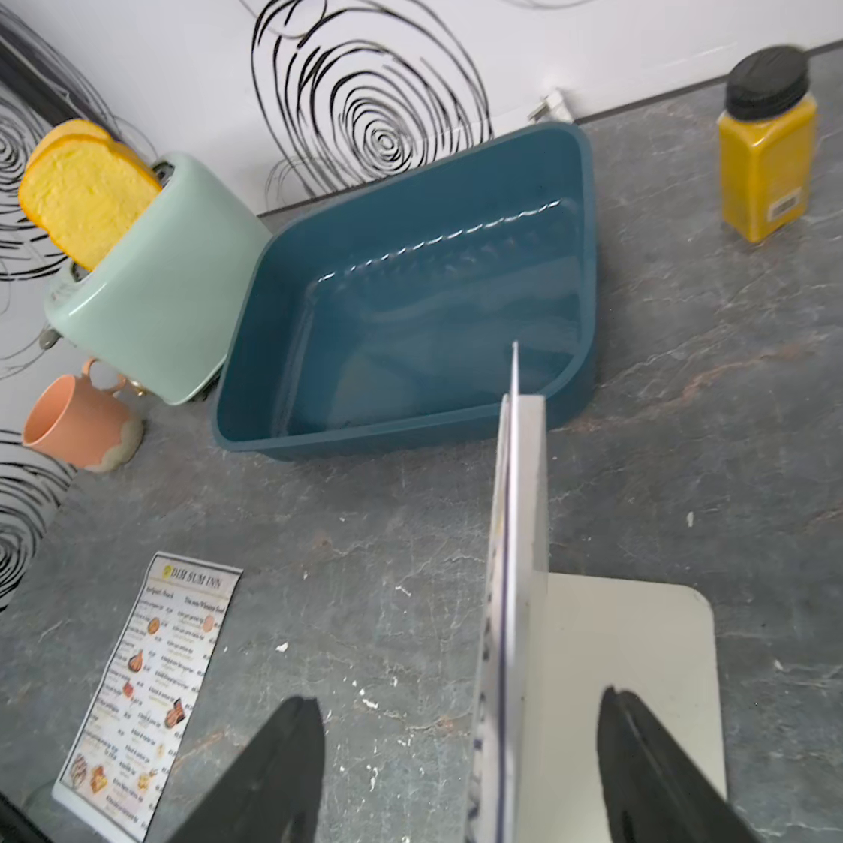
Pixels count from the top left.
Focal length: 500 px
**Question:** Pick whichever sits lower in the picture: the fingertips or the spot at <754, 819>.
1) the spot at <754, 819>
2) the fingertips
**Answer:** 1

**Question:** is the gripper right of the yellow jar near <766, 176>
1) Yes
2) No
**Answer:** 2

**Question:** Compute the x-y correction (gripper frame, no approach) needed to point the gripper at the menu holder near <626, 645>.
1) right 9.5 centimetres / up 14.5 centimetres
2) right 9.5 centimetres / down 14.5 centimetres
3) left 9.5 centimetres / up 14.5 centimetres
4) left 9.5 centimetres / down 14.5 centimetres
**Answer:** 2

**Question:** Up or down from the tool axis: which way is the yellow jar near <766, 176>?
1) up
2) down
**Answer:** 1

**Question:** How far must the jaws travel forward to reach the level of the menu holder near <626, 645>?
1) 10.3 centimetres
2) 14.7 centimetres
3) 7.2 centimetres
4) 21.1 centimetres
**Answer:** 2

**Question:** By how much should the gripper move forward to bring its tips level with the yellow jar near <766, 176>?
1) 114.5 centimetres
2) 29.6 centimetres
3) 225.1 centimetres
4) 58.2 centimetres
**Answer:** 2

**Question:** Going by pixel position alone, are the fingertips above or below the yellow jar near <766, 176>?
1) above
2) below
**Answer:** 2

